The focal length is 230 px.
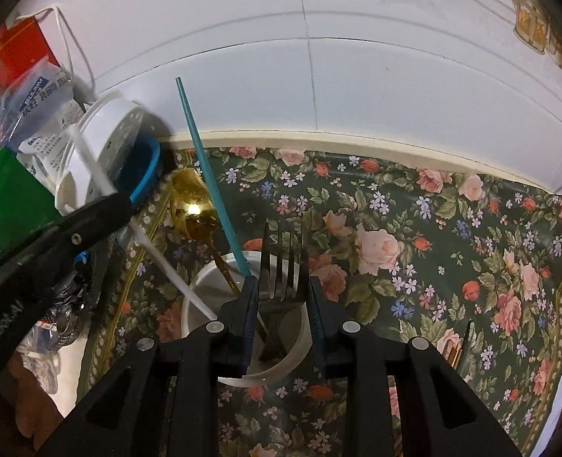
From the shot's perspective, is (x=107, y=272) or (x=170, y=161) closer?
(x=107, y=272)

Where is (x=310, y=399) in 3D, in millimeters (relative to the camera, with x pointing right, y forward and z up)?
(29, 174, -164)

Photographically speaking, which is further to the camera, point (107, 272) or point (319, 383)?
point (107, 272)

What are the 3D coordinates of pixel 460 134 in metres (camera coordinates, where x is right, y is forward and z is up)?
(0.222, 0.201, 0.116)

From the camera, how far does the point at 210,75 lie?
22.4 centimetres

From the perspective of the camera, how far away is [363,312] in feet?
0.679

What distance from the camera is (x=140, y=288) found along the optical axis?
255 millimetres

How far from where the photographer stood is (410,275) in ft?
0.705

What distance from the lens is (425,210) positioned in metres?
0.243

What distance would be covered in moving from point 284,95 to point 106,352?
0.414 meters

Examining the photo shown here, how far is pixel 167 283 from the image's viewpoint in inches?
9.98

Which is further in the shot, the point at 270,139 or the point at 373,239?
the point at 270,139

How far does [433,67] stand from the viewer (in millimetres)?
148

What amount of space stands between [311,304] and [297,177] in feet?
0.738

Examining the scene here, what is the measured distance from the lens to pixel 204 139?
1.034 ft

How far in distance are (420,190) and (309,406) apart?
0.914ft

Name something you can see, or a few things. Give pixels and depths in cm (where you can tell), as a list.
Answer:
- black fork (281, 256): 12.8 cm
- white cup (285, 368): 11.9 cm
- gold spoon (192, 204): 13.2 cm
- teal chopstick (207, 175)

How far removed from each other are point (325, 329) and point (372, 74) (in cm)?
23.6
